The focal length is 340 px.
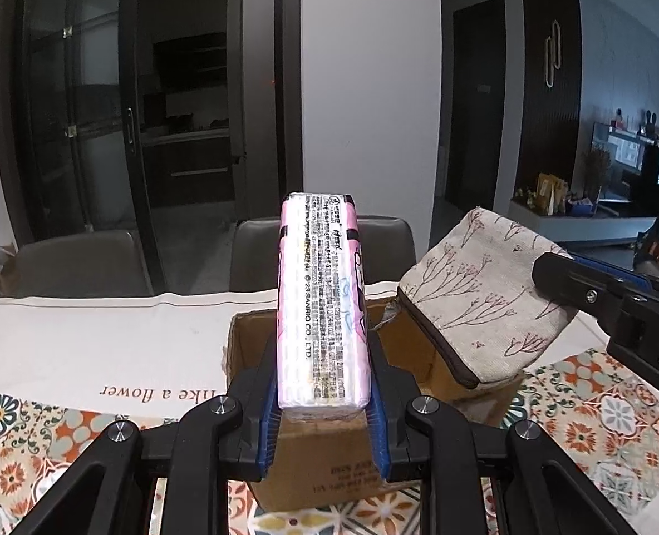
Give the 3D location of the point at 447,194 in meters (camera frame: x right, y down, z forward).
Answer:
(1.295, -0.788, 3.547)

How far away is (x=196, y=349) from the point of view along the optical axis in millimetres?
488

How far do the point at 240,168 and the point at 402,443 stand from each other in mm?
1635

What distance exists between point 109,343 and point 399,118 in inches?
50.36

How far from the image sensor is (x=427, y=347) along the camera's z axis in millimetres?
389

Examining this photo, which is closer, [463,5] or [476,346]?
[476,346]

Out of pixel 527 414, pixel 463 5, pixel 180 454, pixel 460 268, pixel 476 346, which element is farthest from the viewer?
pixel 463 5

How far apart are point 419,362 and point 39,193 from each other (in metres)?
1.90

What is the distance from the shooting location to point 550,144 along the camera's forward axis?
85.93 inches

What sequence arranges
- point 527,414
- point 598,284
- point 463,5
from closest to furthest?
point 598,284
point 527,414
point 463,5

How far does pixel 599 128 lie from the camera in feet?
6.83

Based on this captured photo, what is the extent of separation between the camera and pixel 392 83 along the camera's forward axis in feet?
3.98

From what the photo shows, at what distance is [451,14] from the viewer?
2.67 m

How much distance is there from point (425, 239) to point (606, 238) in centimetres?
199.8

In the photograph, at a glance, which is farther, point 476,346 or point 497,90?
point 497,90

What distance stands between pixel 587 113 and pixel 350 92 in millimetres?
2361

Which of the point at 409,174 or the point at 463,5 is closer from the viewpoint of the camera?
the point at 409,174

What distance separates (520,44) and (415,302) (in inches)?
107.88

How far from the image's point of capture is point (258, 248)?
2.172 ft

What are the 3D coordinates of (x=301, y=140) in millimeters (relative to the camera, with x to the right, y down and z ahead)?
(-108, -502, 1286)

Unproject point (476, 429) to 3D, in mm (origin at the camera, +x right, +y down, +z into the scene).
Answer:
(35, 39, 70)

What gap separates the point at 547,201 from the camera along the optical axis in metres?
2.05

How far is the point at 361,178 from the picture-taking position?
139.1 centimetres
